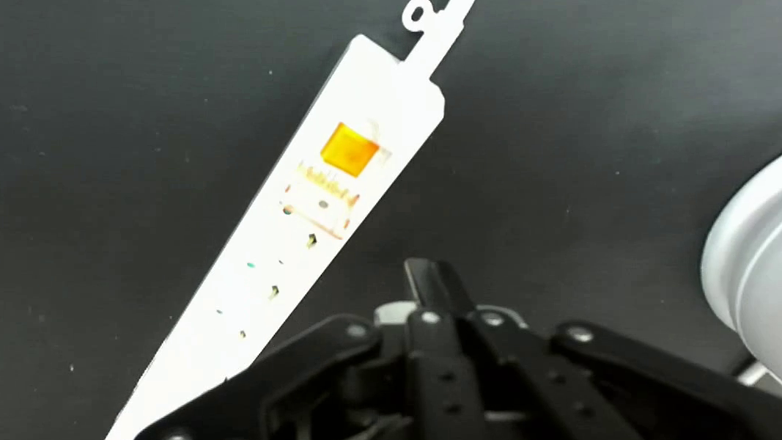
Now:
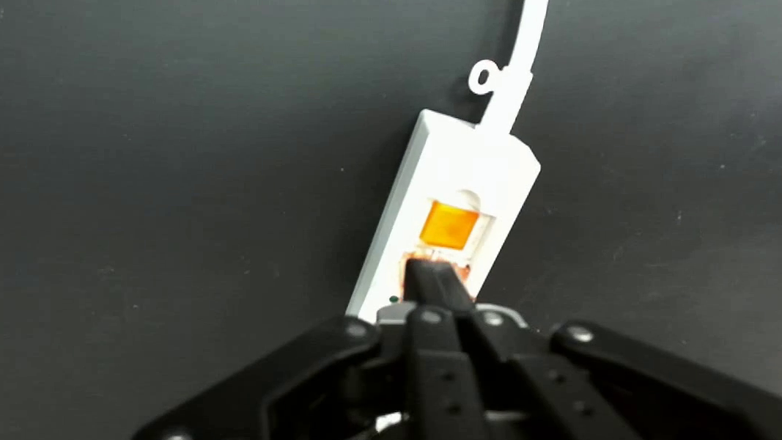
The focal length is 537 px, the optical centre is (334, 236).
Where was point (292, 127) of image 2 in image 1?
[231, 17]
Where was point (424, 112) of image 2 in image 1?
[359, 37]
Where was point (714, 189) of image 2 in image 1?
[605, 193]
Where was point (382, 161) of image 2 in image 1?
[310, 77]
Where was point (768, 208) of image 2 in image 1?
[647, 224]
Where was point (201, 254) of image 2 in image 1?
[117, 121]
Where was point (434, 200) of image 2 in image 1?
[341, 122]
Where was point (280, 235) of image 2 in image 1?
[198, 123]
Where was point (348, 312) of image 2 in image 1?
[246, 216]
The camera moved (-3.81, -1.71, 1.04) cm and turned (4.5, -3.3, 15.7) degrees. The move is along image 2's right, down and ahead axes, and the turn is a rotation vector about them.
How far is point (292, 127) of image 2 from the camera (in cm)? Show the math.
Match in image 1: (231, 17)
Lens distortion: small
Without the rotation = (231, 17) rotated by (-4.5, 3.3, -15.7) degrees = (217, 97)
Disparity in x = 217 - 292 = -75 px
Pixels from centre = 217 - 334 = -117 px
Depth = (focal length * move right - pixels from centre * move ahead) / disparity = (537 * (-3.81) - (-117) * 1.04) / (-75) = (-2045.97 - (-121.68)) / (-75) = -1924.29 / (-75) = 25.7 cm
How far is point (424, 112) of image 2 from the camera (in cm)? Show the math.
Match in image 1: (359, 37)
Lens distortion: small
Without the rotation = (359, 37) rotated by (-4.5, 3.3, -15.7) degrees = (341, 79)
Disparity in x = 341 - 424 = -83 px
Pixels from centre = 341 - 334 = 7 px
Depth = (focal length * move right - pixels from centre * move ahead) / disparity = (537 * (-3.81) - 7 * 1.04) / (-83) = (-2045.97 - 7.28) / (-83) = -2053.25 / (-83) = 24.7 cm
